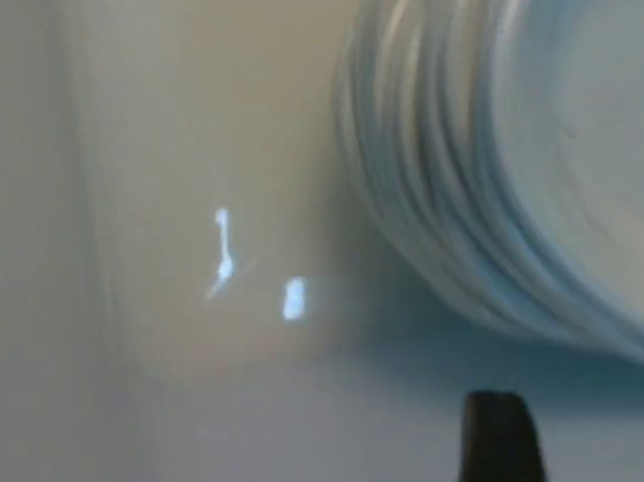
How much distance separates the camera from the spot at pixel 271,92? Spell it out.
Twenty-six centimetres
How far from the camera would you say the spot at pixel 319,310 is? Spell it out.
Twenty-eight centimetres
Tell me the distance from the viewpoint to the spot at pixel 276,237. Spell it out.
Twenty-seven centimetres
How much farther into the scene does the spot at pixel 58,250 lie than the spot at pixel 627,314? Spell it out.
Six centimetres
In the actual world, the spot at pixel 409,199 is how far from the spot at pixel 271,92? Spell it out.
Eight centimetres
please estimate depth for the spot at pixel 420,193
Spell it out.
Twenty centimetres
